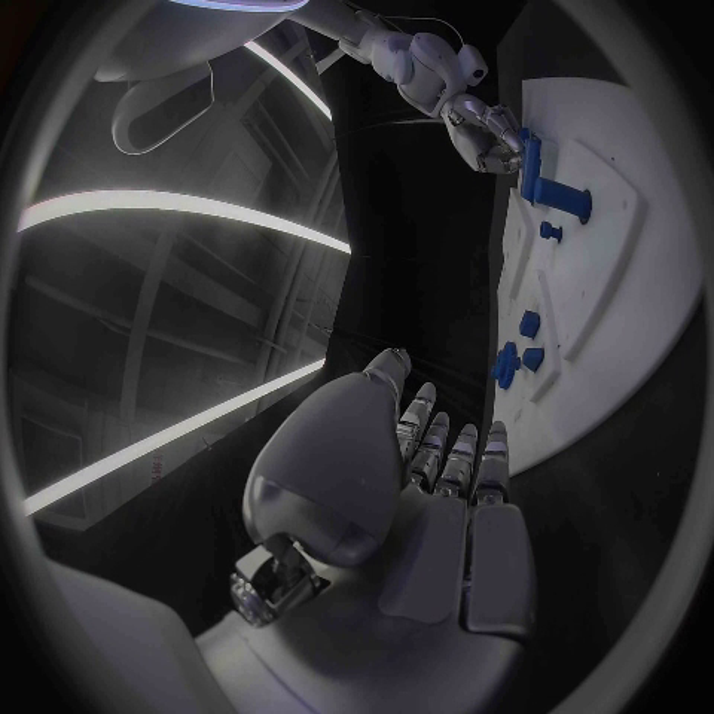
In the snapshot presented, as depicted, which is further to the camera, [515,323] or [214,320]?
[214,320]

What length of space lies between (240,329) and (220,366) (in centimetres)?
42.6

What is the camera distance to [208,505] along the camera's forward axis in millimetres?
617

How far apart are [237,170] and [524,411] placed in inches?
106.00

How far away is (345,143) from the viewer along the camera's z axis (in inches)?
44.97

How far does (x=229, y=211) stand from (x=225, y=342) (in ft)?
4.279

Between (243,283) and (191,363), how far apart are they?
36.58 inches

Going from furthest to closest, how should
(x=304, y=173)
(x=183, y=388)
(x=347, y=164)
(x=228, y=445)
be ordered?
1. (x=304, y=173)
2. (x=183, y=388)
3. (x=347, y=164)
4. (x=228, y=445)

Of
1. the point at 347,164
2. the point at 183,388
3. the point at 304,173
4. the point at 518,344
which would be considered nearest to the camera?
the point at 518,344

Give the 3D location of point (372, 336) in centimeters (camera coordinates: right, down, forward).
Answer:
(10.2, -13.5, 151.4)

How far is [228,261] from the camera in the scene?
5.924 feet

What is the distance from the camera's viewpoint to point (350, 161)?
121.9 cm

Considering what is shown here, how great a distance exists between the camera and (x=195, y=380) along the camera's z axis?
1.819 meters

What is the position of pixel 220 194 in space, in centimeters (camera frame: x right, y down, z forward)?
(-144.7, -138.7, 155.0)

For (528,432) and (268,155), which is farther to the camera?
(268,155)

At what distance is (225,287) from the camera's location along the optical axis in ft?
6.097

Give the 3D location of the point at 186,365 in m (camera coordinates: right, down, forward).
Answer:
(-1.845, 0.051, 1.696)

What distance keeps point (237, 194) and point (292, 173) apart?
0.828 meters

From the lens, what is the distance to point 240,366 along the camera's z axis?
2282 millimetres

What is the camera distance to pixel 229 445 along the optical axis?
2.886 feet

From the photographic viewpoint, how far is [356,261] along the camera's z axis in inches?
66.36

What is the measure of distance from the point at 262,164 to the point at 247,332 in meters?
1.672
